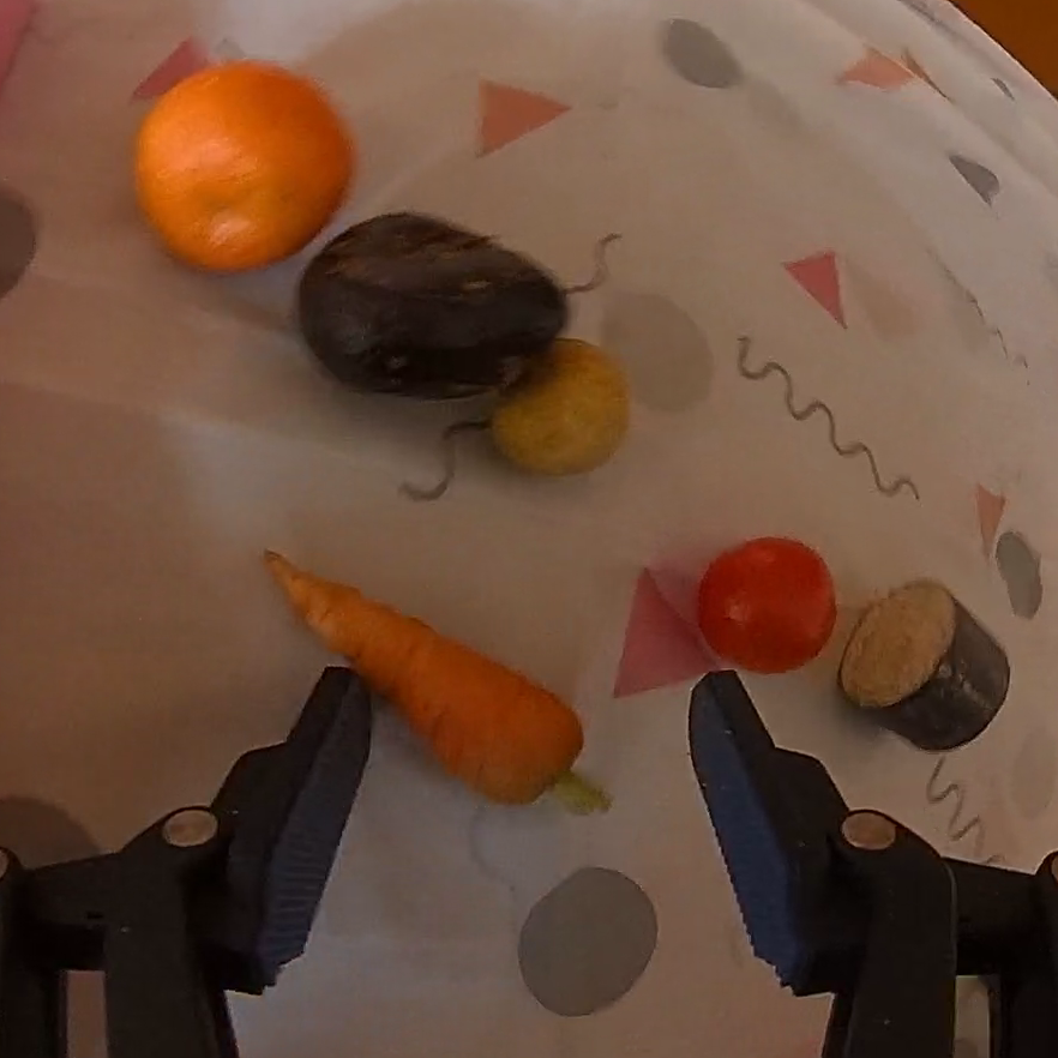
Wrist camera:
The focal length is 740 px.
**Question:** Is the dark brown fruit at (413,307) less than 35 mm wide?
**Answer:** Nope

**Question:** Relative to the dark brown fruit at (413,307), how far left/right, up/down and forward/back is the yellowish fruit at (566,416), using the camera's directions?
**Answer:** Right 25 mm, then down 16 mm, then forward 19 mm

